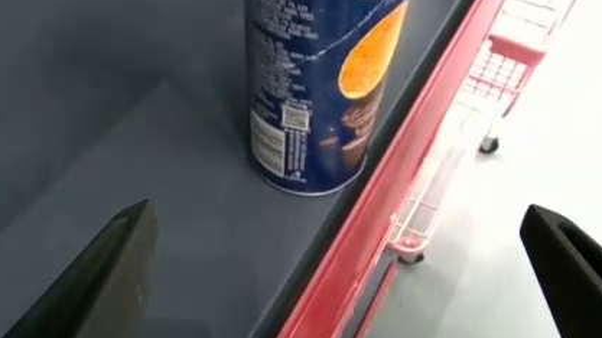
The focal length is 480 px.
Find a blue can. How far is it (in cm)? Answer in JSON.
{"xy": [325, 16], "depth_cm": 17.1}
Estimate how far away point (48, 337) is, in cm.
8.1
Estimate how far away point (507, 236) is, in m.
1.39
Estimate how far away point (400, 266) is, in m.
1.29
